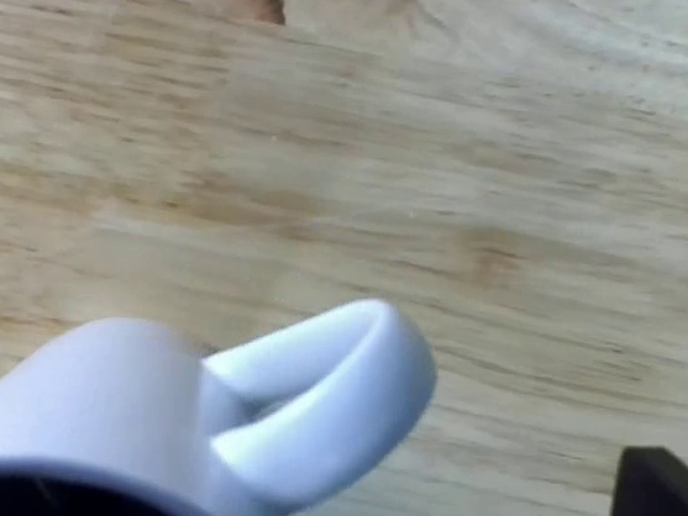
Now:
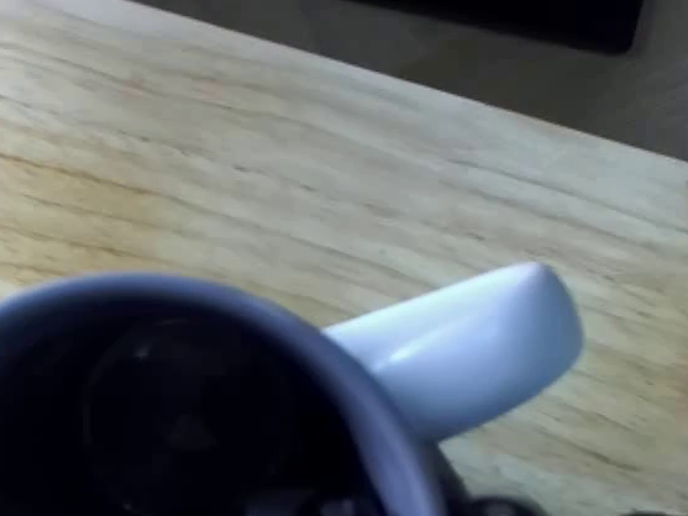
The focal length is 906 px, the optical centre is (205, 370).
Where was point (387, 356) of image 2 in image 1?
moved
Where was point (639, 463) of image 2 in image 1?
out of view
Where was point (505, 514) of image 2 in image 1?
on the gripper
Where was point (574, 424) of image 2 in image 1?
out of view
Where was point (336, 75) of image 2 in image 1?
out of view
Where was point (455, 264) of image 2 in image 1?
out of view
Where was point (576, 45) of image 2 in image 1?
out of view
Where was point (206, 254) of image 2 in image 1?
out of view
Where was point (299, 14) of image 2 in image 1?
out of view
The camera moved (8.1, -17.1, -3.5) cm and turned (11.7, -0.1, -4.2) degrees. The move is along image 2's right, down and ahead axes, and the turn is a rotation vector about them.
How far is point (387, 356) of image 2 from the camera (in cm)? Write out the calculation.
In image 1: it moved, so can't triangulate
Depth ≈ 15.2 cm
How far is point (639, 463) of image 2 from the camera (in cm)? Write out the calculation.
In image 1: out of view, so can't triangulate
Depth ≈ 26.0 cm
